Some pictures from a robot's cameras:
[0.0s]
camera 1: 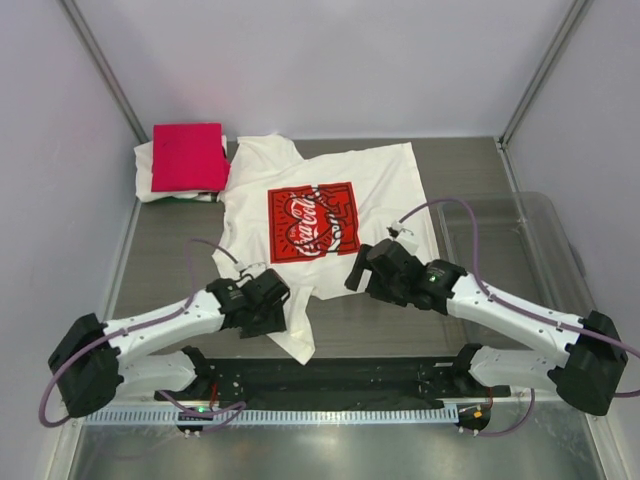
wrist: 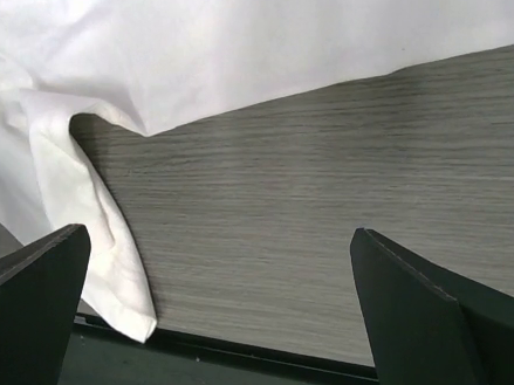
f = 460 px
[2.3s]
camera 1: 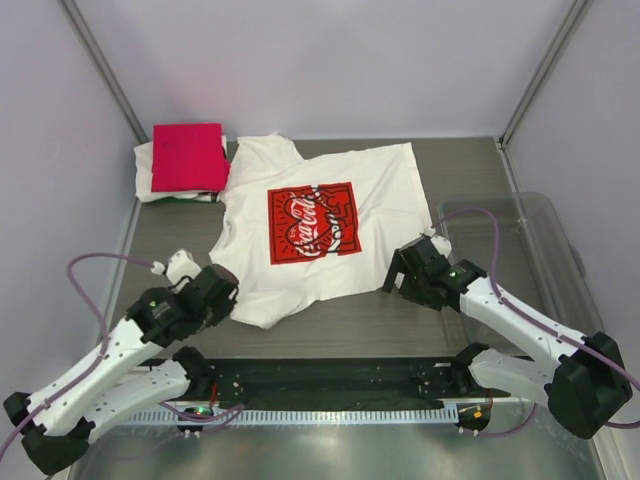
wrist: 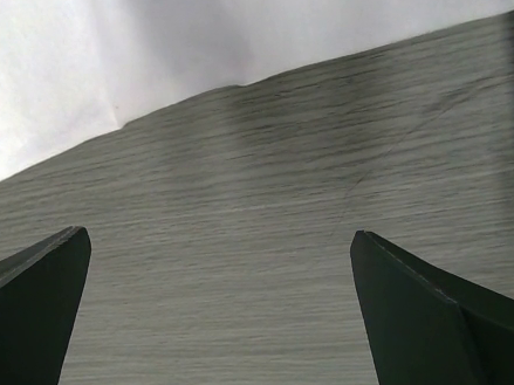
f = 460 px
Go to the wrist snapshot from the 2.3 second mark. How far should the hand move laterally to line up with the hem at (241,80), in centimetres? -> Right: 1 cm
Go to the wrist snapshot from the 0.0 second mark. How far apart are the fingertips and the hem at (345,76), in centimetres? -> 11 cm
